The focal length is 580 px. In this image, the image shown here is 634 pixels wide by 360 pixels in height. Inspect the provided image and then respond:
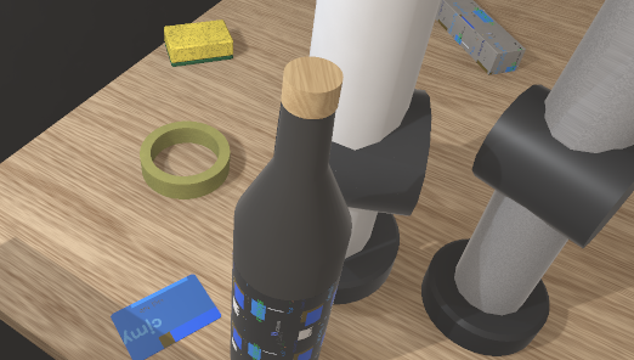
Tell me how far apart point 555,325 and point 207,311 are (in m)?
0.32

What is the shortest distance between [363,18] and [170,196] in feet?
1.08

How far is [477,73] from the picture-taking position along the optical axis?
82.9cm

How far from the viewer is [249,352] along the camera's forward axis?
439 mm

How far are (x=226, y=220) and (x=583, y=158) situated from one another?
341mm

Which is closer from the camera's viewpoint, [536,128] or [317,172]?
[317,172]

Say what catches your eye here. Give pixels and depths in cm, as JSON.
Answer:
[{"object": "card", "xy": [164, 318], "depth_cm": 51.5}, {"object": "bottle", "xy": [290, 240], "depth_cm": 33.9}, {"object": "box", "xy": [477, 32], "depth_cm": 83.3}]

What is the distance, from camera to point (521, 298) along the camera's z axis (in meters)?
0.51

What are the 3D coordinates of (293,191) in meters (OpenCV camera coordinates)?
(-0.014, 0.006, 0.327)

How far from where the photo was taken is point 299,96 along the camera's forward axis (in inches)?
11.12

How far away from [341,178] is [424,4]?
144mm

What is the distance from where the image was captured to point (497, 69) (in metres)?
0.83

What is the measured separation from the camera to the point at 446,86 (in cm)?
79.9

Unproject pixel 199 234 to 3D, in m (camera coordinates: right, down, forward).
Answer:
(-0.120, 0.055, 0.583)

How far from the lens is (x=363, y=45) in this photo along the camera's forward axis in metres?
0.38

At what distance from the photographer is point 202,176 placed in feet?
1.98
